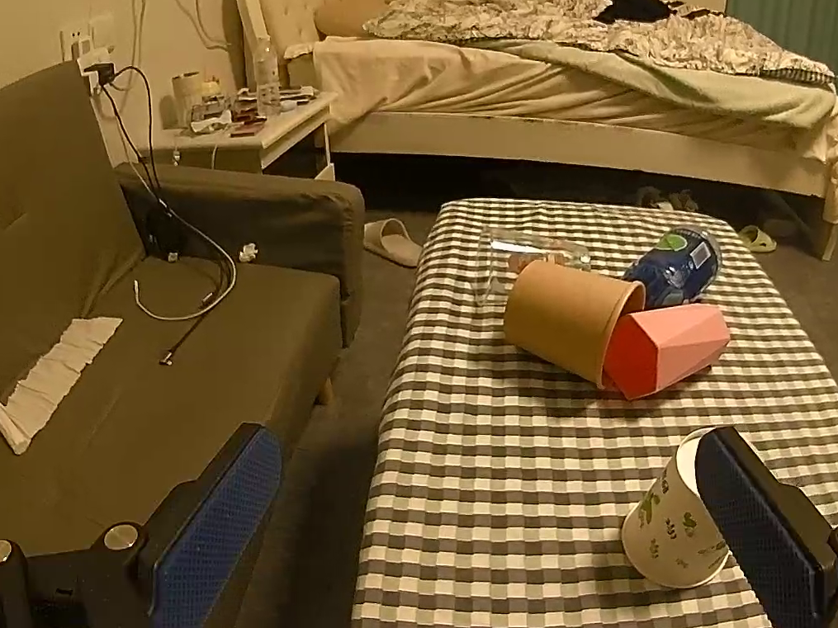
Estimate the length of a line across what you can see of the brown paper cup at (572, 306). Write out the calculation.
Actual span ≈ 7.3 cm
Edge pixels: (547, 359), (590, 271)
Span in pixels = √((590 − 547)² + (359 − 271)²) = 98 px
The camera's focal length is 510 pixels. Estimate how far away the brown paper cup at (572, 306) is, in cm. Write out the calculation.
Depth = focal length × actual span ÷ span in pixels = 510 × 7.3 ÷ 98 = 38.0 cm
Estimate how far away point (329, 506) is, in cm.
80.3
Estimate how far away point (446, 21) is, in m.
1.48
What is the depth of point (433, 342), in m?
0.42
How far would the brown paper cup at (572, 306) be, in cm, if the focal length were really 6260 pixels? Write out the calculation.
Depth = focal length × actual span ÷ span in pixels = 6260 × 7.3 ÷ 98 = 466.3 cm
